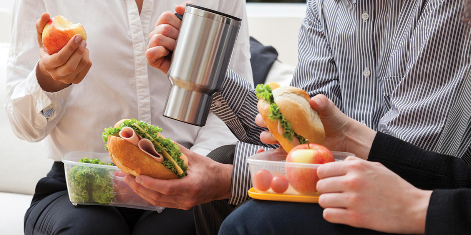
[request] is the stainless steel travel mug at pixel (199, 62) thinner than 36 millimetres across
Return a boolean.
[reply] false
[request] I need the width of the sandwich at pixel (143, 151). (in millimetres) Tell me briefly.
[reply] Close to 82 millimetres.
[request] distance from camera to the stainless steel travel mug at pixel (199, 62), in millimetres? Answer in a sentence.
[reply] It's about 899 millimetres away.
